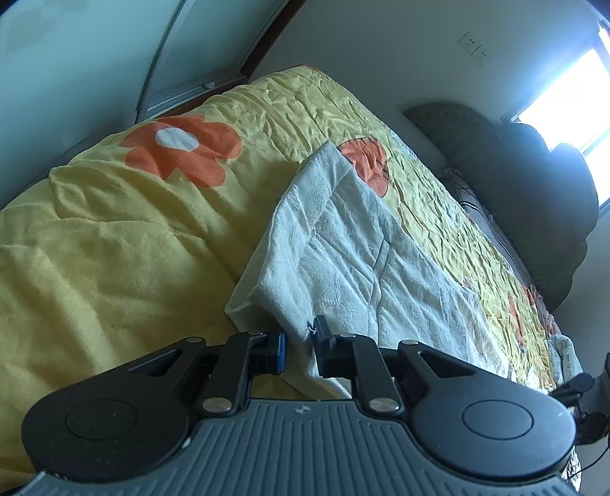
Measured from the camera, the closer of the quilt at (114, 248) and the point at (392, 316) is the quilt at (114, 248).
Looking at the point at (148, 118) and the point at (460, 143), the camera sits closer to the point at (148, 118).
Behind the point at (92, 104), at a greater camera distance, sits the point at (327, 56), by 716mm.
